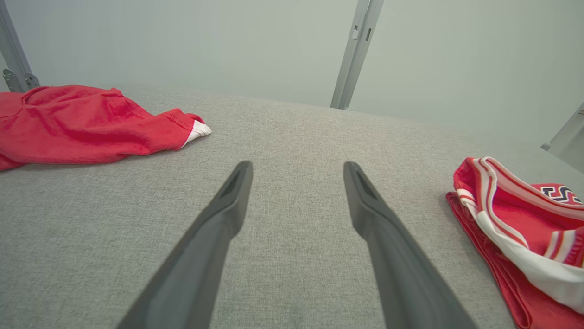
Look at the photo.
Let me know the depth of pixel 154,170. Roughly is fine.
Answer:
~23 cm
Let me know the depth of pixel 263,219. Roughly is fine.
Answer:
~21 cm
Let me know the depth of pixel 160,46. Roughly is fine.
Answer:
~64 cm
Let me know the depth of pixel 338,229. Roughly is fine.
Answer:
~21 cm
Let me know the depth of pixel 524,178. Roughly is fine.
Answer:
~35 cm
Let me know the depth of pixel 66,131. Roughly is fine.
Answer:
~23 cm
